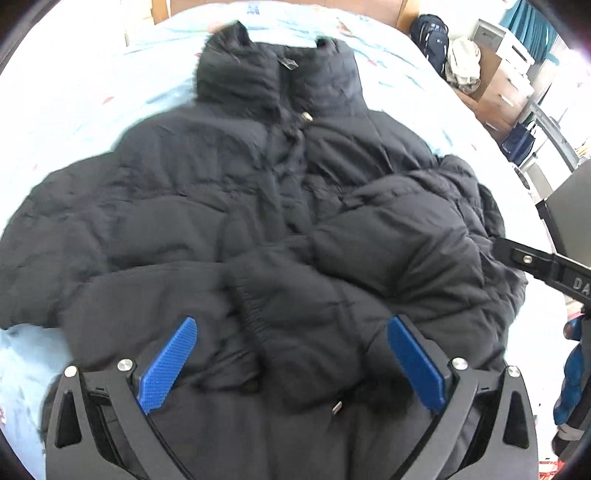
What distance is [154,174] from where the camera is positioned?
0.20 m

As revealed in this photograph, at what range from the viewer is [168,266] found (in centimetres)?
15.6

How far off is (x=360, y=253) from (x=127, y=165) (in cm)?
25.0

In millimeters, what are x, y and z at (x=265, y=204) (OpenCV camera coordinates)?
(-27, -32, 202)

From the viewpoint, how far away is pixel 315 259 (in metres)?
0.17

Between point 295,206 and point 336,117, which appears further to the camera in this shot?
point 336,117

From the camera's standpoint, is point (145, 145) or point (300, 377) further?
point (145, 145)

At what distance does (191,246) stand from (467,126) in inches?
27.45

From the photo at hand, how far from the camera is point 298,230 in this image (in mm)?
195

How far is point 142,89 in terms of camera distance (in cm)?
33.1

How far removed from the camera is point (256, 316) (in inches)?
5.81

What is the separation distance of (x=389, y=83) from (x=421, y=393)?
0.63 metres

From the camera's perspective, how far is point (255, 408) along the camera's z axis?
0.12 m

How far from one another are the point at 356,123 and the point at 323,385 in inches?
10.53

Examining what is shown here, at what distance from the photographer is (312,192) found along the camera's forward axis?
21.7 centimetres

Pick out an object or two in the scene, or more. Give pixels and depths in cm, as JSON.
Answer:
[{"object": "coat", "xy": [229, 207], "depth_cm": 20.0}]

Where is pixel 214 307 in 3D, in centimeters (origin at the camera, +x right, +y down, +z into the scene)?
(-5.8, 4.8, 15.0)

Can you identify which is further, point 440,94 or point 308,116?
point 440,94
